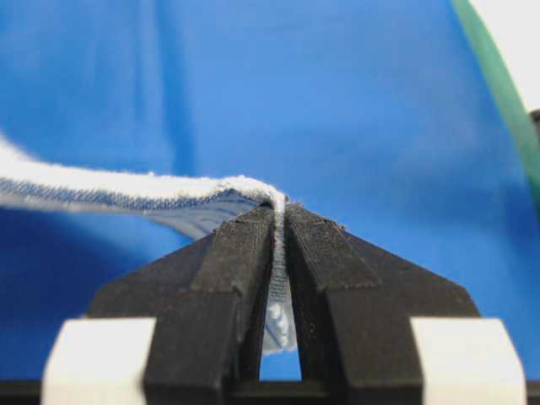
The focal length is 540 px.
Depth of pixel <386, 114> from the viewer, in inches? Somewhere near 15.3 in.
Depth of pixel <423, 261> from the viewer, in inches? Somewhere near 13.7 in.
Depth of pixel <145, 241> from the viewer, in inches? Somewhere near 12.9 in.
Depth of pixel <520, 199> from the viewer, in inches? Somewhere near 14.7 in.
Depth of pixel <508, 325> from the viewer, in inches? Somewhere near 13.4 in.
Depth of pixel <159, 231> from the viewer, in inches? Somewhere near 13.0 in.
